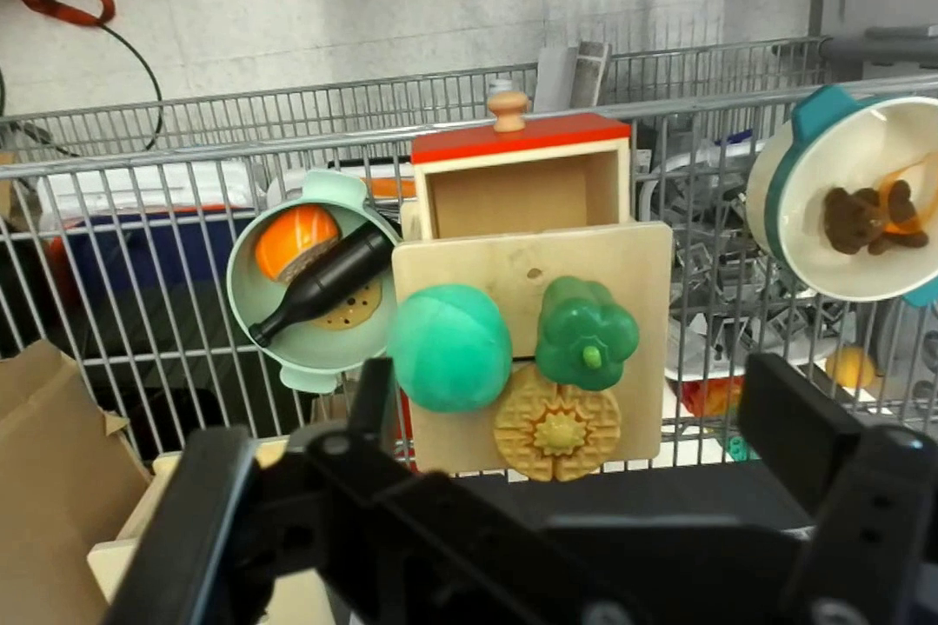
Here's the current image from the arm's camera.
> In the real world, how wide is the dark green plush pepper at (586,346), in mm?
about 46 millimetres
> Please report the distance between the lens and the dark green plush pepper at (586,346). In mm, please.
about 289 millimetres
